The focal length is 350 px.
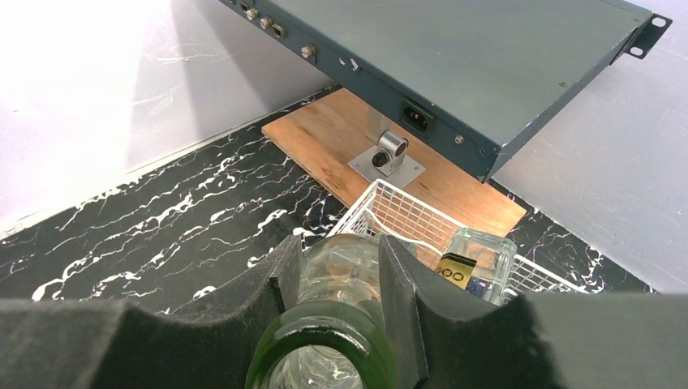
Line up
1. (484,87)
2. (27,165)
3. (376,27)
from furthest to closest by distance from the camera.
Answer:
(27,165), (376,27), (484,87)

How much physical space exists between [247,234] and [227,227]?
0.111 ft

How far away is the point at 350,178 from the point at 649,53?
0.416 metres

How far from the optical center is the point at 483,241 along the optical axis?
0.350 m

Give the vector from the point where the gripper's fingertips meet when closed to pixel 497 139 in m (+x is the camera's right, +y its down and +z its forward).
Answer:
(0.106, -0.059, 0.090)

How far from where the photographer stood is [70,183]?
1.858 feet

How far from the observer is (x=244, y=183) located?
1.908ft

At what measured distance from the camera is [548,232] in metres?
0.575

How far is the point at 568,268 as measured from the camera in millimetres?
535

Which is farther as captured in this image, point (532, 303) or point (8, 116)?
point (8, 116)

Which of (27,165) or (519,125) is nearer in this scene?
(519,125)

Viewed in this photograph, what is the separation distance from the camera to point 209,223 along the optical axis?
52.8cm

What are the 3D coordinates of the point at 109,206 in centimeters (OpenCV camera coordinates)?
(-35.7, 1.2, 53.0)

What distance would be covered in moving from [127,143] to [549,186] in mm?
707

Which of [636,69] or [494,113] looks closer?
[494,113]

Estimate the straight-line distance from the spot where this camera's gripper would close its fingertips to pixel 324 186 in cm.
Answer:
44.3

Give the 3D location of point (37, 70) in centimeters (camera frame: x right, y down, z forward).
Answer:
(-39.3, -16.4, 44.6)

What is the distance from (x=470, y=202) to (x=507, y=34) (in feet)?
1.036

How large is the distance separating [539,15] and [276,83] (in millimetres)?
515

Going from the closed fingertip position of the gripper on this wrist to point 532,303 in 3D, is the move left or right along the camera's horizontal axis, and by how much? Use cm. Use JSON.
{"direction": "right", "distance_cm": 2.0}

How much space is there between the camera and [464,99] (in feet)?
0.860

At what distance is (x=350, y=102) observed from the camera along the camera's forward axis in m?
0.728

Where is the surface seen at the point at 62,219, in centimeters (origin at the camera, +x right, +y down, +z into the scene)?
(-41.3, 3.1, 50.8)

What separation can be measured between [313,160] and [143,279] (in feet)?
1.034

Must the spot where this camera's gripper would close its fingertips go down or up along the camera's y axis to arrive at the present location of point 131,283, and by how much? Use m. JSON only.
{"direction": "down", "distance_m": 0.093}

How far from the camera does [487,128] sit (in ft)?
0.805

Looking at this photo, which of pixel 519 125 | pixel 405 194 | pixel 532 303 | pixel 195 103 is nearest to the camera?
pixel 532 303
